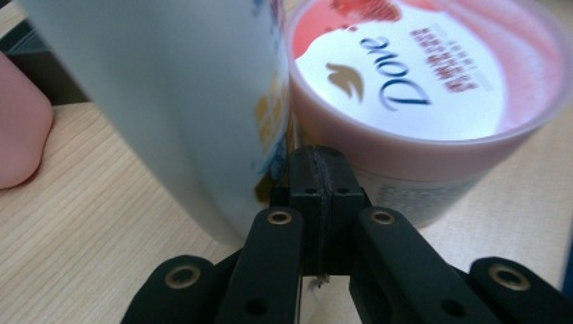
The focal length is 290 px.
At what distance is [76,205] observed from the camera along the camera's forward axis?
157 millimetres

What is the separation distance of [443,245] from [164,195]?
5.56 inches

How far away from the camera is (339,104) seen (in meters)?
0.094

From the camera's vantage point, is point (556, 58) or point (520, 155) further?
point (520, 155)

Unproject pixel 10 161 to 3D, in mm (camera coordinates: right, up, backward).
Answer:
(-145, 1, -152)

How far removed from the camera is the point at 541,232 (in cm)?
13.3

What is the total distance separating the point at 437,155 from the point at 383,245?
0.125 ft

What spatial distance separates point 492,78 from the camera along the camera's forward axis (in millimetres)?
93

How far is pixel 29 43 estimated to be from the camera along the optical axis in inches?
9.33

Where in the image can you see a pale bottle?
(188, 101)

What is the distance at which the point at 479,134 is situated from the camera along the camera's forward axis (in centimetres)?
8.3

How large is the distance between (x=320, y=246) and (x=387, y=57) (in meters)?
0.068

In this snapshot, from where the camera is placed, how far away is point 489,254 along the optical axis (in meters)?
0.129

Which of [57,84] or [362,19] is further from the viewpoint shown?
[57,84]

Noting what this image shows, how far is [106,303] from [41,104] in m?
0.129

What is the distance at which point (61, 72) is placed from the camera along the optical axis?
0.178m

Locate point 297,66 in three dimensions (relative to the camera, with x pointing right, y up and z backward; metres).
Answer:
(0.004, 0.034, -0.104)

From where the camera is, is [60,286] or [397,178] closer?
[397,178]

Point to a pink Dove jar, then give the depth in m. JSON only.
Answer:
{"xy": [419, 88], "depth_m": 0.093}
